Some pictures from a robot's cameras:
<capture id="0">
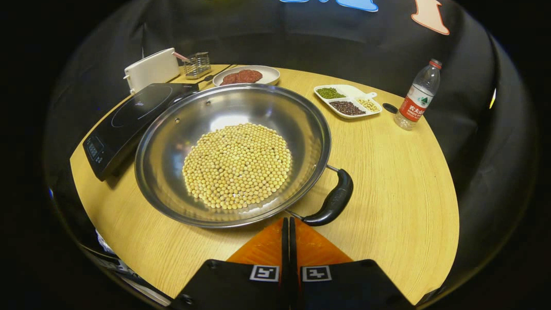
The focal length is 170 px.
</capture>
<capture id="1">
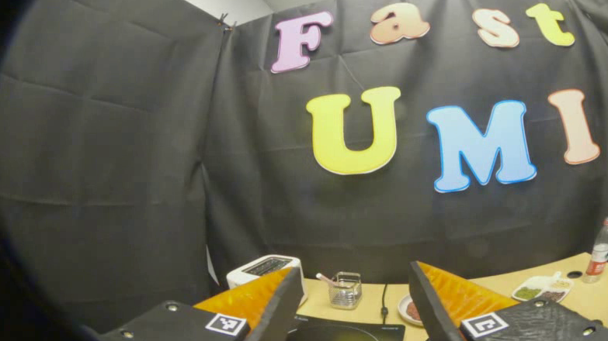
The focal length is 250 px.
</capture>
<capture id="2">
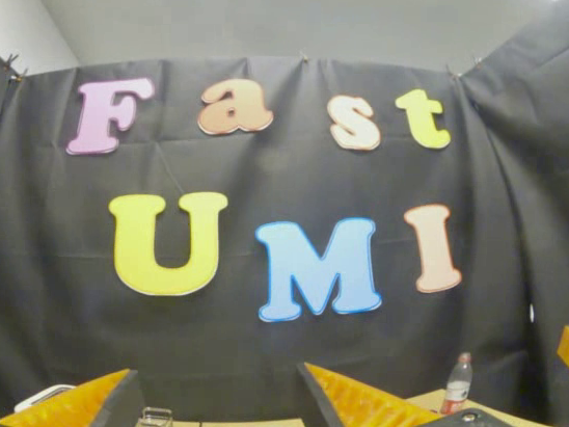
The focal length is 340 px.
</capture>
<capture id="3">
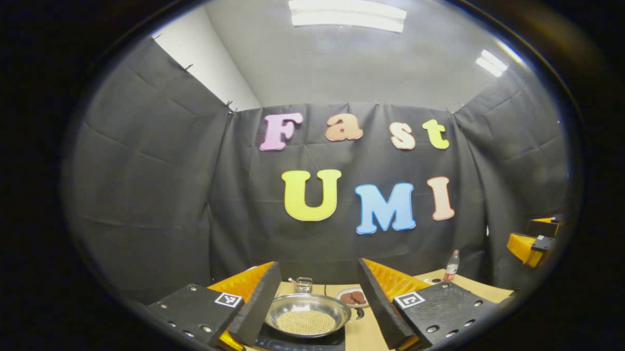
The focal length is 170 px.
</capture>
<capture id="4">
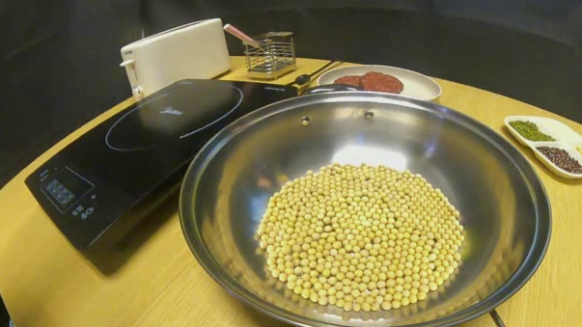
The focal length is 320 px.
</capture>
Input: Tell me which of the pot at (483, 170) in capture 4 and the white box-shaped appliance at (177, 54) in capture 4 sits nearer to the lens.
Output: The pot.
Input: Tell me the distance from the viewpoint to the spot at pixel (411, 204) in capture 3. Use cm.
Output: 85.8 centimetres.
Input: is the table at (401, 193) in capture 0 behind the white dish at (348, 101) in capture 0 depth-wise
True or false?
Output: False.
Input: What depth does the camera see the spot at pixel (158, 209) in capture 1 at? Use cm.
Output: 82.0 centimetres.
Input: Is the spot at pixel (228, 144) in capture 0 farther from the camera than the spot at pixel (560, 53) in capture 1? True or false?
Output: False.
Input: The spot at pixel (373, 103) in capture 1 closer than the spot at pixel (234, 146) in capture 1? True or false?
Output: True.
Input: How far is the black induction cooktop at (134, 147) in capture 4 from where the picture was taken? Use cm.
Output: 32.6 centimetres.
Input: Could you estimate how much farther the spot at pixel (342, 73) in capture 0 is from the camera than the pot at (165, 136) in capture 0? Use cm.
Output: 28.7 centimetres.
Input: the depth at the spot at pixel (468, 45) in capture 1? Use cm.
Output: 66.9 centimetres.
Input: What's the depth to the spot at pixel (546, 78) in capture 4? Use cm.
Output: 46.8 centimetres.
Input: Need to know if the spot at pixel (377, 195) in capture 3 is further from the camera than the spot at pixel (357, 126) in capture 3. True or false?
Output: False.
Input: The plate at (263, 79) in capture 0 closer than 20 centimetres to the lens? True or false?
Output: False.
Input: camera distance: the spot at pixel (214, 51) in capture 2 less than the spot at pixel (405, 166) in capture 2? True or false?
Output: False.
